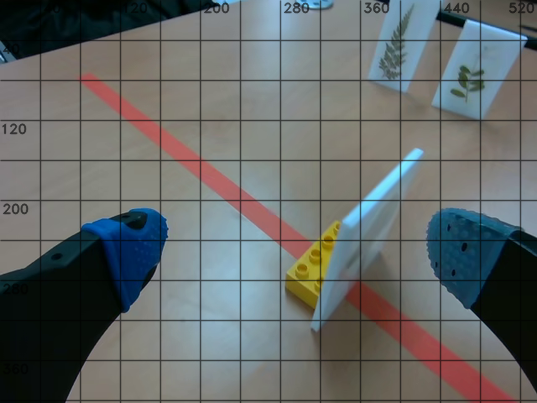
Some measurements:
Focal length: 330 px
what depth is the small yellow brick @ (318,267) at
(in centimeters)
22.6 cm
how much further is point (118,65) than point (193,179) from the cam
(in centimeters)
13.4 cm
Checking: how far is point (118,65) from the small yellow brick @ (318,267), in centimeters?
39.1 cm
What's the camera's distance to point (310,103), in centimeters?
40.1 cm
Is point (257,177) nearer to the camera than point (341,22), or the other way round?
Point (257,177)
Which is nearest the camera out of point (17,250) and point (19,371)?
Point (19,371)
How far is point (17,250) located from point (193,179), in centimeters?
14.4 cm
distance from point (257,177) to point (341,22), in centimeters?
42.9 cm
